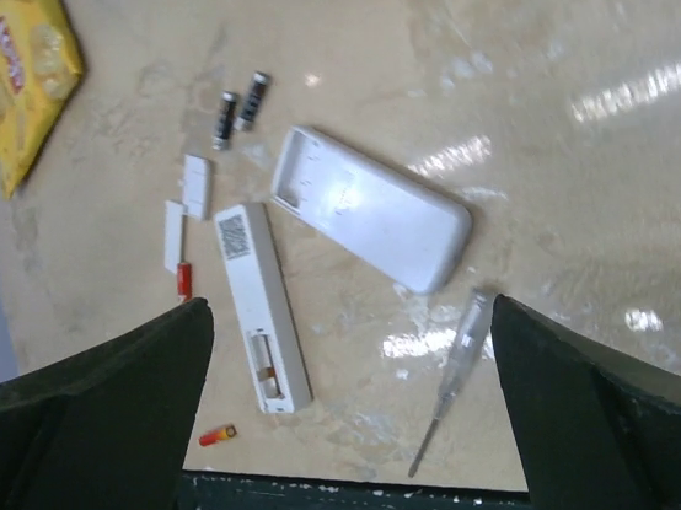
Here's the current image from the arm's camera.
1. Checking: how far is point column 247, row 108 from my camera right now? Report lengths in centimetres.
34 cm
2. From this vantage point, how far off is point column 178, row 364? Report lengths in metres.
0.12 m
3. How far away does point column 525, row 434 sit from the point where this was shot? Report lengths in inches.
4 in
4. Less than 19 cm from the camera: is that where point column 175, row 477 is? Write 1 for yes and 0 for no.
1
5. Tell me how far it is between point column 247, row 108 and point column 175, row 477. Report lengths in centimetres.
27 cm
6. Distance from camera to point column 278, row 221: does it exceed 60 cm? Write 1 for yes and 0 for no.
0
